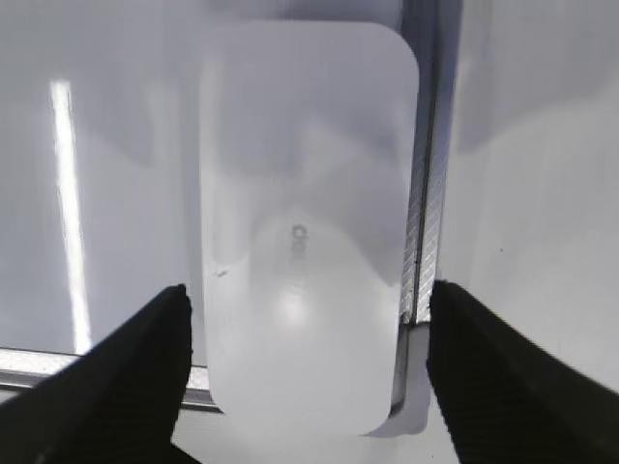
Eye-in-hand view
Prompt: In the picture from the camera on the wrist, what's the up/down difference between the eraser at x=306, y=222 and the gripper's direction line in cm?
Response: up by 1 centimeter

Prompt: Tell me whether the jaws would still fall short of the eraser at x=306, y=222 once pushed 5 centimeters along their axis. True or false?
Response: false

